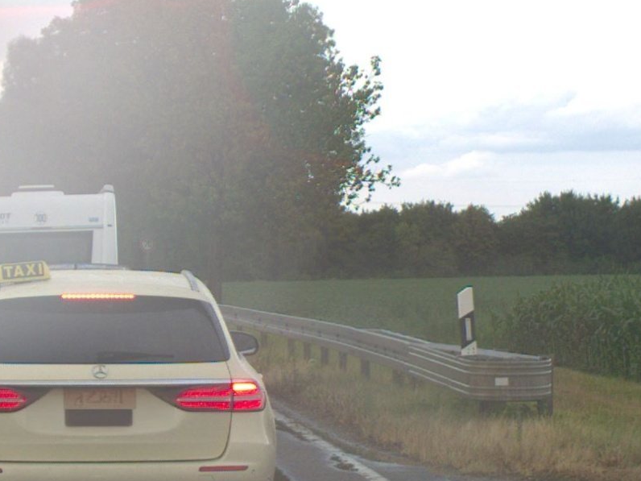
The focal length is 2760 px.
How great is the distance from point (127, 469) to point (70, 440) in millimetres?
306

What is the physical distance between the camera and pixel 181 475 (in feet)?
42.8

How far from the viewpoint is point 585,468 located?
62.1 feet

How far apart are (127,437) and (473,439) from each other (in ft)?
26.9

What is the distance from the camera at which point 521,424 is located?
2163 centimetres

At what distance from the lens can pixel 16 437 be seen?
13.1m

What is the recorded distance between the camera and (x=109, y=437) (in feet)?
42.9

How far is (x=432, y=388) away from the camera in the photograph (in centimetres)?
2706

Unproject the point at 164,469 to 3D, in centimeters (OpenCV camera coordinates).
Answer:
(-74, 108, 1308)

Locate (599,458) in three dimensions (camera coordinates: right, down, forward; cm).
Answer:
(192, 150, 1917)

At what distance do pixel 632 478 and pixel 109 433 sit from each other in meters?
6.24

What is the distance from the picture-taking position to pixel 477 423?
22258 mm

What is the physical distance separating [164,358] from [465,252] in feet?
31.7

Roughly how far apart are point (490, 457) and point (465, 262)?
3005mm

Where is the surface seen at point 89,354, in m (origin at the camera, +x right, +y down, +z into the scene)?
(-1.09, 0.53, 13.06)

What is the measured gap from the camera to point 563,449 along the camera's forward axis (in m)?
19.8

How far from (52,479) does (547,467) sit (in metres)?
6.87

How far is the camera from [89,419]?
43.2 ft
